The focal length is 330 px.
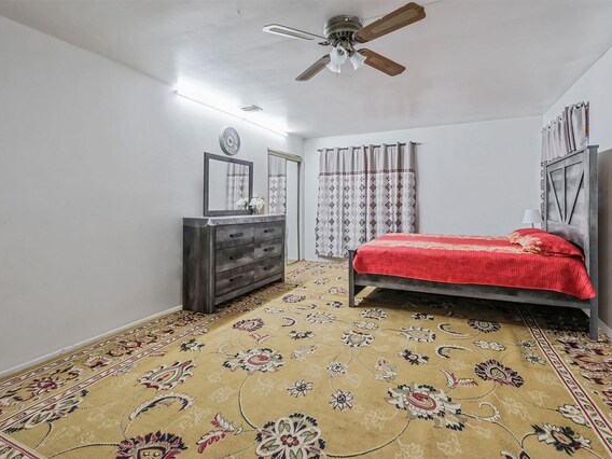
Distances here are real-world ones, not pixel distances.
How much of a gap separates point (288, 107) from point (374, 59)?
2.20 metres

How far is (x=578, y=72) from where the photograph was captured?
3.31 meters

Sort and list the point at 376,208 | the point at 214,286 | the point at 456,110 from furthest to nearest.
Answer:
the point at 376,208, the point at 456,110, the point at 214,286

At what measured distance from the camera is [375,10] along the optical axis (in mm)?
2172

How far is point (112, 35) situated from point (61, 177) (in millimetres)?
1168

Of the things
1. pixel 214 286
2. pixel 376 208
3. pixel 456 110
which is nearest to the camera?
pixel 214 286

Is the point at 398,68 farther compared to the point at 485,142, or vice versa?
the point at 485,142

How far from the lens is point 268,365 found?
2.31 meters

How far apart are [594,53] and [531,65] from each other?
455 mm

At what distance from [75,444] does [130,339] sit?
1318mm

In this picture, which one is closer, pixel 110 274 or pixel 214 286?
pixel 110 274

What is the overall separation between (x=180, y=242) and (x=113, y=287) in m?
0.85

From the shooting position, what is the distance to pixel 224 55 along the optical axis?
2.88 m

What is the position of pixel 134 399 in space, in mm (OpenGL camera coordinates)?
(-1011, -997, -1914)

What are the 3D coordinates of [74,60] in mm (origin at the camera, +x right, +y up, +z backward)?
(-1871, 1366, -2634)

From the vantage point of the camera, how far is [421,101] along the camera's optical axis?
425 centimetres

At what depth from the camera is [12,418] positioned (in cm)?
177

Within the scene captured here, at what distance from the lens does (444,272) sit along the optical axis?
10.5ft

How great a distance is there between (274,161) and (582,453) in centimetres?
531

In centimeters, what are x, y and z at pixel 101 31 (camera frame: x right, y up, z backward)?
(-153, 149, -244)

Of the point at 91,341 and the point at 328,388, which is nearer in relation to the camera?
the point at 328,388

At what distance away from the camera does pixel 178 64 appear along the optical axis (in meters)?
3.02

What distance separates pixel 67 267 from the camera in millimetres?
2613
